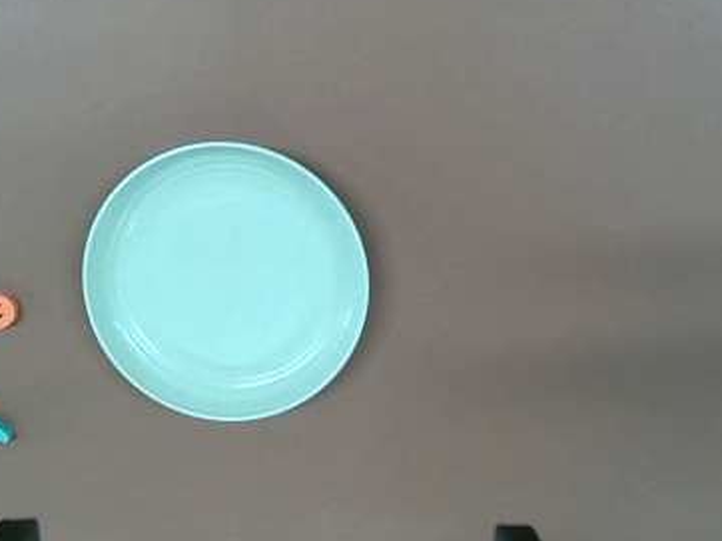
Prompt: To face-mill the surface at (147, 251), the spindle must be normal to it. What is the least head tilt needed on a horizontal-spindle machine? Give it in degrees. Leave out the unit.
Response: 85

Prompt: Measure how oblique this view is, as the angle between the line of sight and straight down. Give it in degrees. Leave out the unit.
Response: 13

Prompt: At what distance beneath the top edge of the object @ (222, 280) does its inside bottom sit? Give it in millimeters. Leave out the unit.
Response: 18

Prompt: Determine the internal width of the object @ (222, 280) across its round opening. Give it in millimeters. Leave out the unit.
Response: 188

